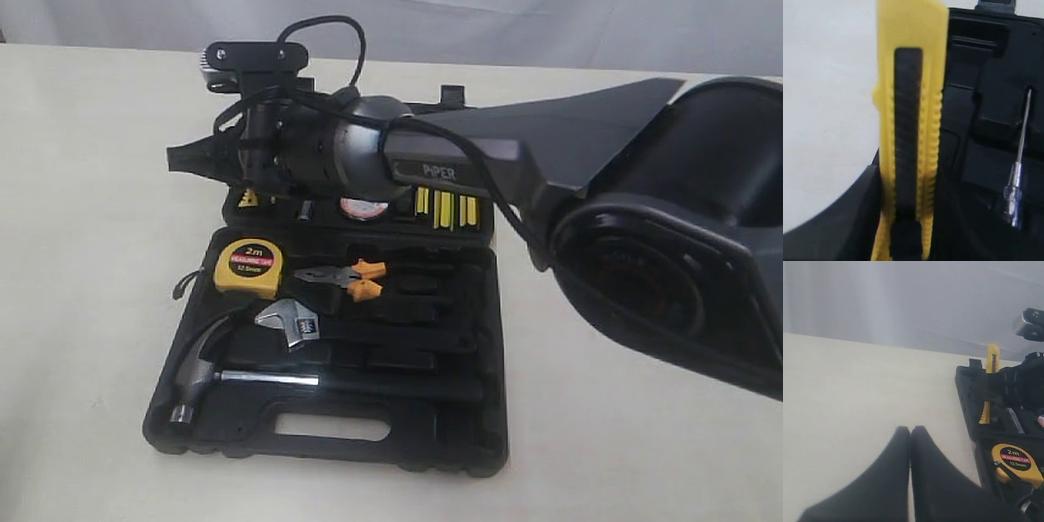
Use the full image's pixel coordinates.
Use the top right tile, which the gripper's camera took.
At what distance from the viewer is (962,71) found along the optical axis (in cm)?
20.8

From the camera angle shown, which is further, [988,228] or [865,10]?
[865,10]

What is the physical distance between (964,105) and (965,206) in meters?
0.119

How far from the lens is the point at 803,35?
274 mm

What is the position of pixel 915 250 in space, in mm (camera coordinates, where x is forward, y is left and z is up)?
(119, -1, -52)

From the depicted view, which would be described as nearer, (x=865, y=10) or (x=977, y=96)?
(x=977, y=96)

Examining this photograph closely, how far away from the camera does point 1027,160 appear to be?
6.74 inches

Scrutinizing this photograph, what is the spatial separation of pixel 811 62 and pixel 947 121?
148 millimetres

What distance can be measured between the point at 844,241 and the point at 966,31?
0.205 m

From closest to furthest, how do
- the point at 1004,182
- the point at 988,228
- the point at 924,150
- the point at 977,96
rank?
the point at 988,228 → the point at 924,150 → the point at 1004,182 → the point at 977,96

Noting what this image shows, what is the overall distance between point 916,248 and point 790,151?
0.137m

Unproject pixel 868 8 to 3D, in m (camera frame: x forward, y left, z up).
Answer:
(0.281, 0.048, 0.130)

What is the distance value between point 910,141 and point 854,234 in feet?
0.139

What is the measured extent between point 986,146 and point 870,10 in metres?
0.195

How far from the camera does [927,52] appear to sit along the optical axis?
83 millimetres

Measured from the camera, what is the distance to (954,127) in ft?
0.623

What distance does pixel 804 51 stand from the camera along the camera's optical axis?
10.29 inches

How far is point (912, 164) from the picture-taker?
0.105 m

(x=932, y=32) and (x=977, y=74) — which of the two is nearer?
(x=932, y=32)

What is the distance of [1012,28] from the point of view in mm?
213

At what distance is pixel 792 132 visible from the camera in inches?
8.55

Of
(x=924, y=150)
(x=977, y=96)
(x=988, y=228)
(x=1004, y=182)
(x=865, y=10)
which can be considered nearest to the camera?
(x=988, y=228)

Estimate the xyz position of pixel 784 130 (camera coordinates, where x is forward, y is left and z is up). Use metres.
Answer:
(0.219, 0.107, 0.000)
